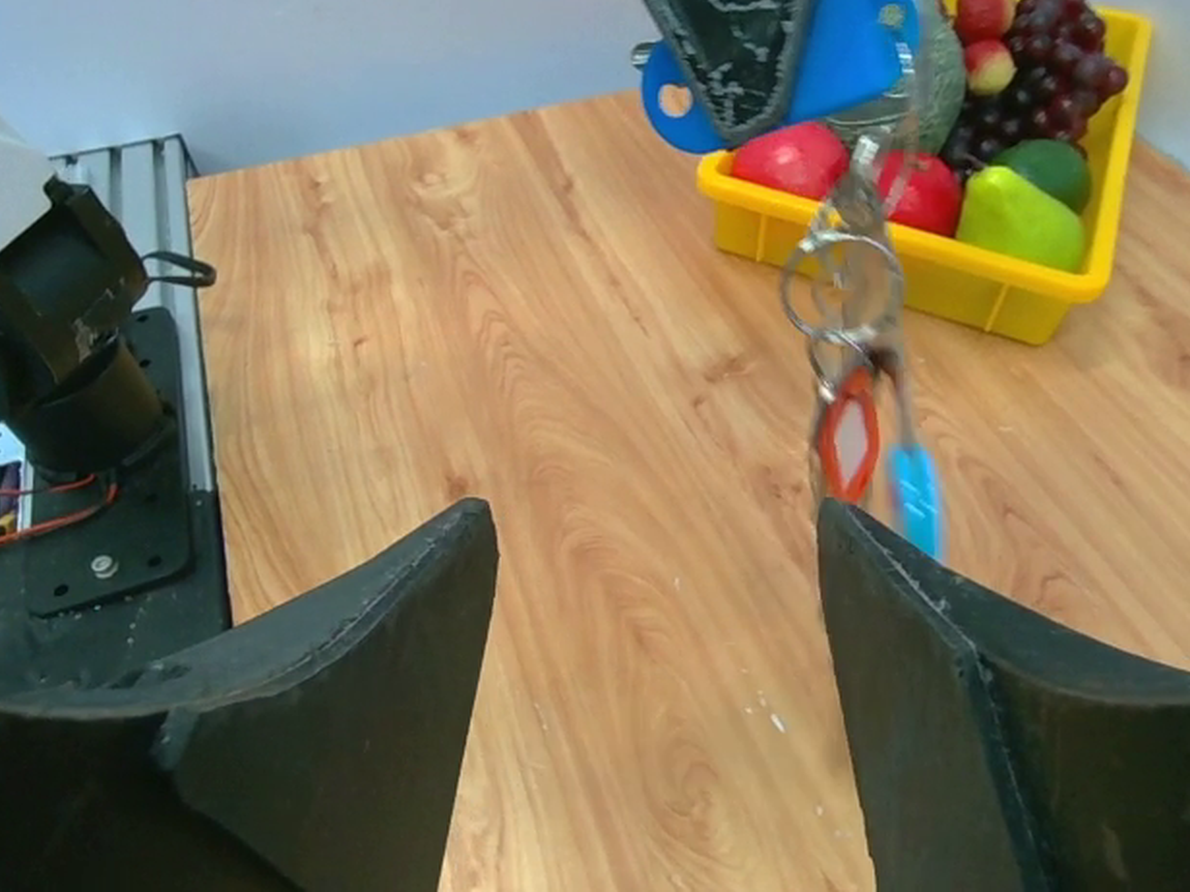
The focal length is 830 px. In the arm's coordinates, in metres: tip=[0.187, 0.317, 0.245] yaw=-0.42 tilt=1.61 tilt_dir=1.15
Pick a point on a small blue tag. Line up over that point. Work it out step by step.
Small blue tag: at (850, 55)
Where the gripper would land: (632, 869)
Offset right in the picture ≈ 0.035 m
Offset up in the picture ≈ 0.049 m
Picture right, in the arm's axes = (cos(yaw), sin(yaw)) = (cos(-0.42), sin(-0.42)) = (0.913, -0.408)
Picture up, in the arm's axes = (-sin(yaw), cos(yaw)) = (0.408, 0.913)
Move = offset right × picture right + offset up × picture up = 0.035 × (0.913, -0.408) + 0.049 × (0.408, 0.913) = (0.052, 0.030) m
New position = tip + move = (0.187, 0.317) + (0.052, 0.030) = (0.239, 0.347) m
Distance to move = √(0.052² + 0.030²) = 0.060 m
Lined up to begin with (within 0.02 m)? 0.060 ≥ 0.02, so no
